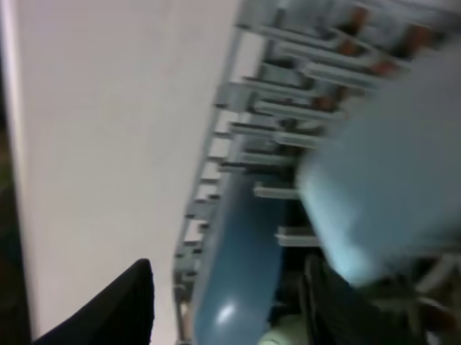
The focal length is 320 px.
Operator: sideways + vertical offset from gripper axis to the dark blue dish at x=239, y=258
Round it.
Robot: Right by 1 centimeter; down by 10 centimeters.
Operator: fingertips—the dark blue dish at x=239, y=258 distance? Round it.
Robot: 17 centimeters.
